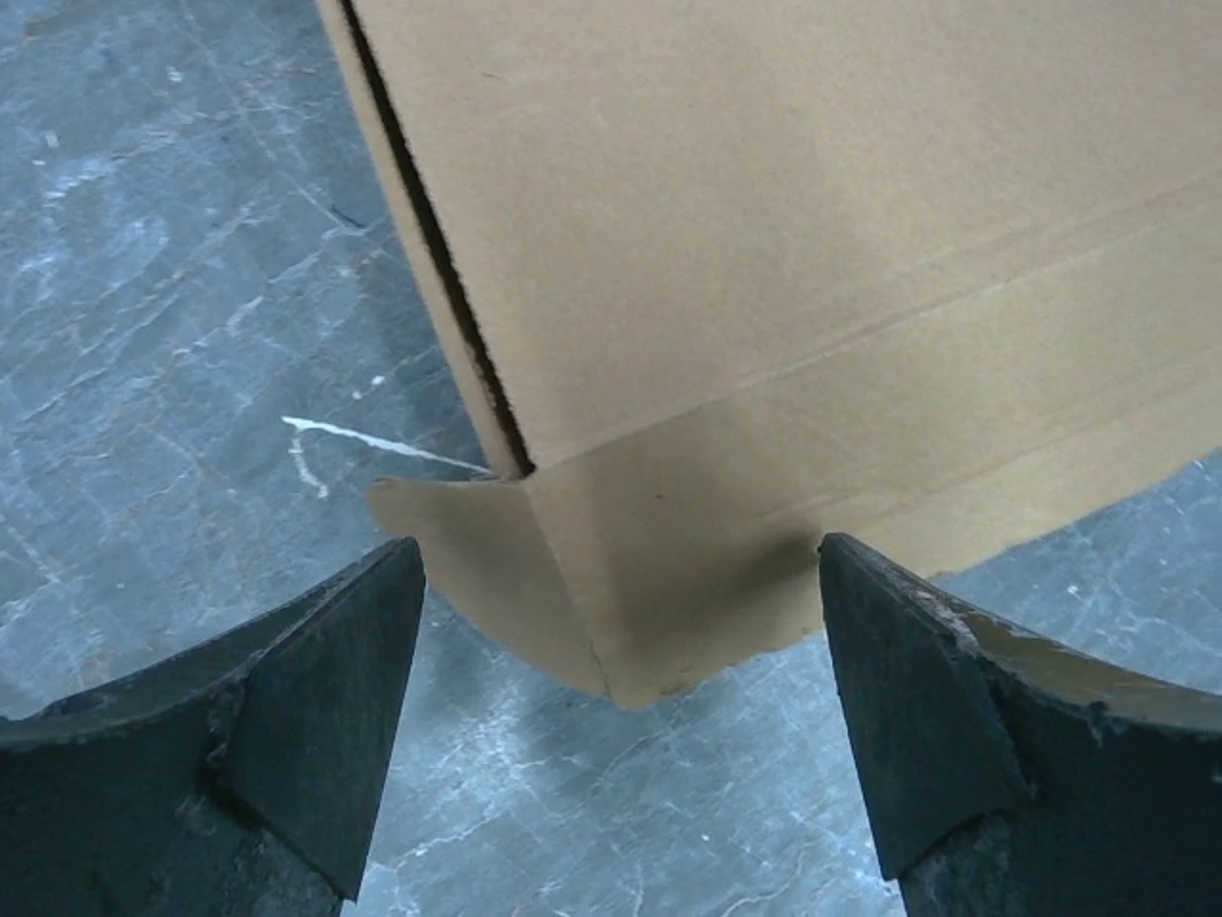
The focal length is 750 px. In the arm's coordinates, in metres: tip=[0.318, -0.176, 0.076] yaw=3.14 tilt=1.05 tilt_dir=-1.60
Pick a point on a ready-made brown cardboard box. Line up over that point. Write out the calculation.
Ready-made brown cardboard box: pixel (778, 272)
Going straight down, the gripper lands at: (610, 553)
Offset right in the picture ≈ 0.034 m
Offset up in the picture ≈ 0.056 m
Picture right, in the arm's axes = (cos(yaw), sin(yaw)) = (cos(3.14), sin(3.14)) = (-1.000, 0.002)
Picture up, in the arm's axes = (-sin(yaw), cos(yaw)) = (-0.002, -1.000)
Move = offset right × picture right + offset up × picture up = 0.034 × (-1.000, 0.002) + 0.056 × (-0.002, -1.000) = (-0.034, -0.056) m
Goal = tip + move = (0.318, -0.176) + (-0.034, -0.056) = (0.284, -0.232) m
Length of the move = √((-0.034)² + (-0.056)²) = 0.066 m
Lined up before moving (within 0.02 m)? 0.066 ≥ 0.02, so no
